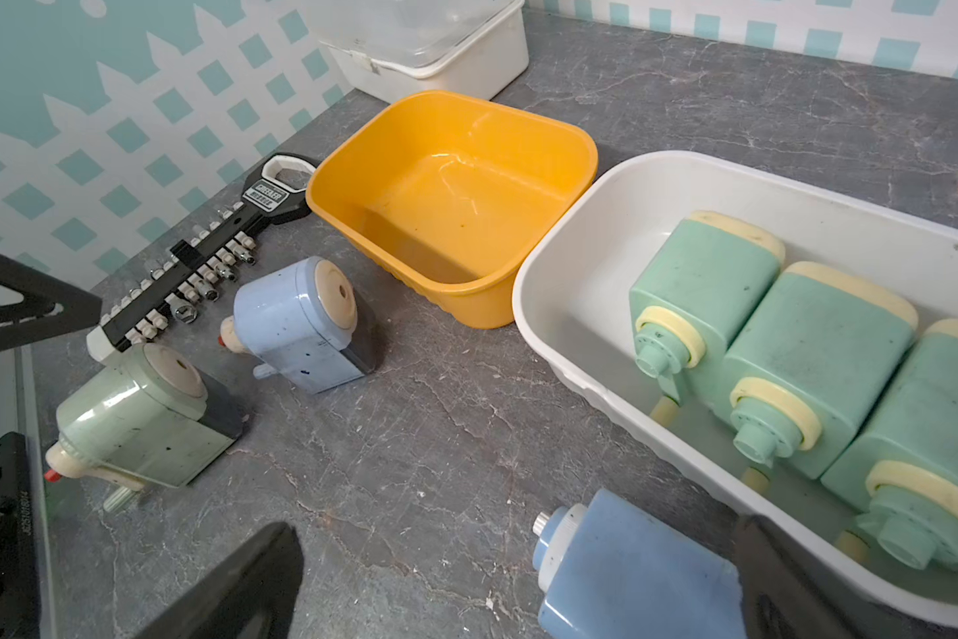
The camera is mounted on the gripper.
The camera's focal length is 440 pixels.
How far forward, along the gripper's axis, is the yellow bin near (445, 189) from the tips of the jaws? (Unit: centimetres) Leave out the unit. 38.5
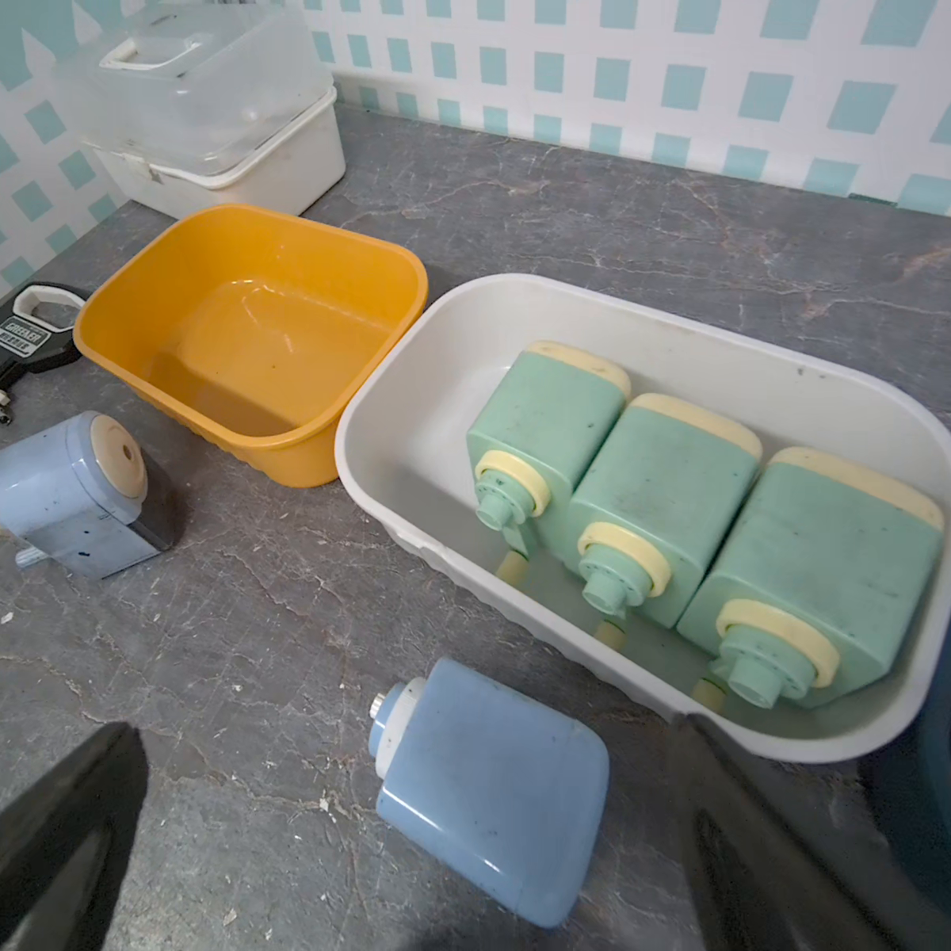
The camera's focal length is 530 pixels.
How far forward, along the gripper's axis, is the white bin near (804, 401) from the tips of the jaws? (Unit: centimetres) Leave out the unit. 17.4
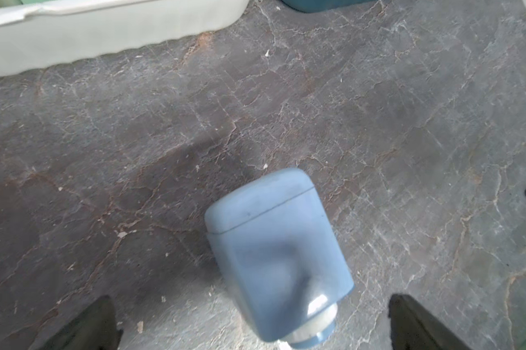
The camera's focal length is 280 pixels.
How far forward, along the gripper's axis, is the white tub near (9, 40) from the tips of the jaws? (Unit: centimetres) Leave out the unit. 9.4
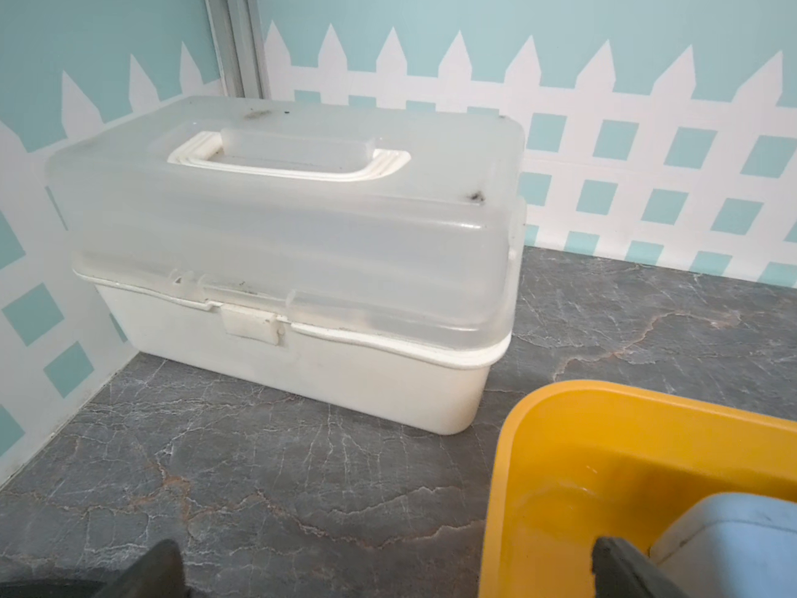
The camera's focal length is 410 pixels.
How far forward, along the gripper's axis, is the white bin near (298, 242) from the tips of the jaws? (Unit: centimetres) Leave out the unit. 11.9
